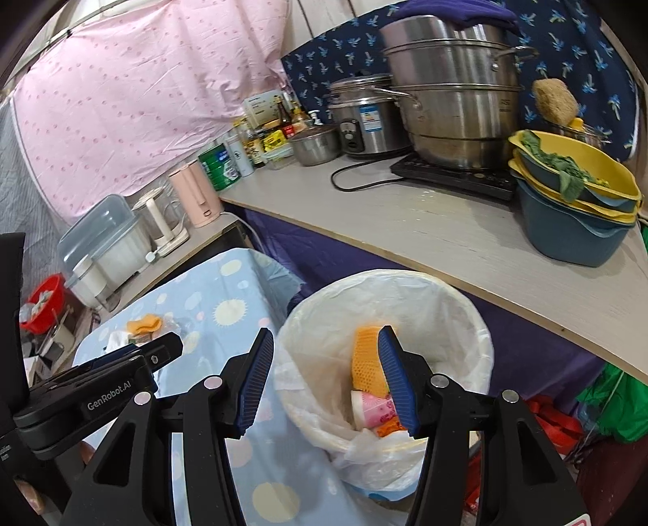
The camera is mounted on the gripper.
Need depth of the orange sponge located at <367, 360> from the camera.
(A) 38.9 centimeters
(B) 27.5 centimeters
A

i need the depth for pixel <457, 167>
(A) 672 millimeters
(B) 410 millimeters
B

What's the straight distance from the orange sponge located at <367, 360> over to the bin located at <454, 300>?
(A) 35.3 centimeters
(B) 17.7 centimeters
B

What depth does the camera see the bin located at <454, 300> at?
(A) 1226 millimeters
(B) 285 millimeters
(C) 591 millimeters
B

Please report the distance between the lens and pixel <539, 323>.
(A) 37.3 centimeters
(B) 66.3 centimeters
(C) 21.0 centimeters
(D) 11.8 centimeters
C

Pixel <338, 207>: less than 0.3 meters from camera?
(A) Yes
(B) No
B

